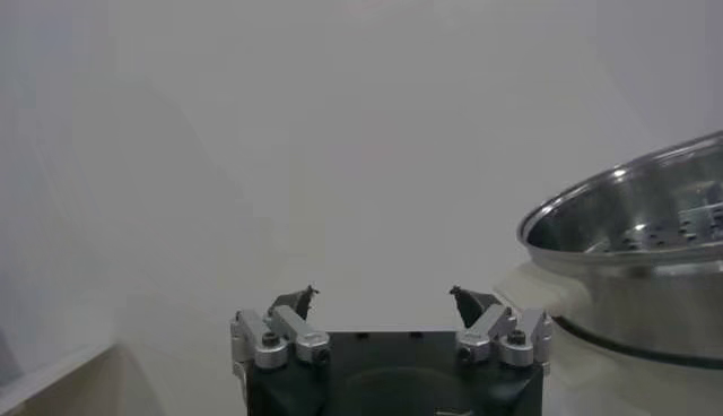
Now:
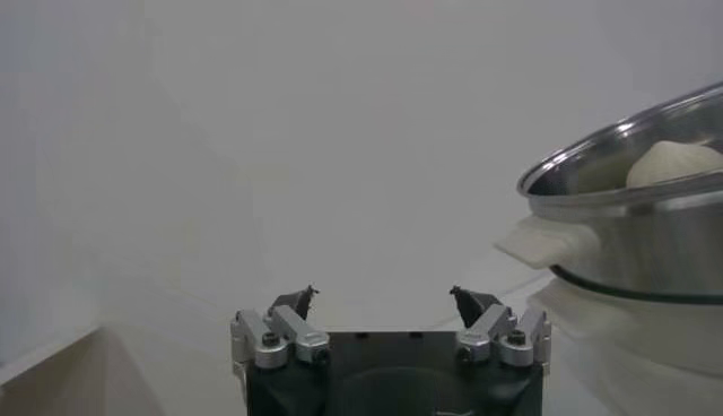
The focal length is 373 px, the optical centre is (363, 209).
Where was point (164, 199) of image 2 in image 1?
[178, 223]
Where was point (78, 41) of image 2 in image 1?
[103, 73]
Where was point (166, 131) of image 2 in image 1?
[183, 159]
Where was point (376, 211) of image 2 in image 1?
[383, 239]
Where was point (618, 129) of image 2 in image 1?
[614, 174]
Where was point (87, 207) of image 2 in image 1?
[105, 229]
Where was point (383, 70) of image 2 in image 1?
[392, 104]
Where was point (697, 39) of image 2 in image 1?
[698, 77]
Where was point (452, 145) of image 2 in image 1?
[457, 176]
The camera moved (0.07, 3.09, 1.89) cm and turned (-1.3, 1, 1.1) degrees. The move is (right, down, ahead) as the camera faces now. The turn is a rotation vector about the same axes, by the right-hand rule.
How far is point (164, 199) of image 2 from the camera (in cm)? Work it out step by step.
In image 1: (178, 223)
Lens distortion: small
Corrected for the turn = (178, 223) rotated by (1.3, -1, -1.1) degrees = (170, 218)
Disparity in y = 218 - 199 = 19 px
Pixels from centre = 218 - 209 = 9 px
Depth = (focal length × move down - pixels from centre × move ahead) / disparity = (373 × 3.09 - 9 × 1.89) / 19 = (1152.57 - 17.01) / 19 = 1135.56 / 19 = 59.8 cm
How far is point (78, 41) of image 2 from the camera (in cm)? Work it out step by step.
In image 1: (103, 73)
Lens distortion: small
Corrected for the turn = (103, 73) rotated by (1.3, -1, -1.1) degrees = (88, 67)
Disparity in y = 67 - 41 = 26 px
Pixels from centre = 67 - 209 = -142 px
Depth = (focal length × move down - pixels from centre × move ahead) / disparity = (373 × 3.09 - (-142) × 1.89) / 26 = (1152.57 - (-268.38)) / 26 = 1420.95 / 26 = 54.7 cm
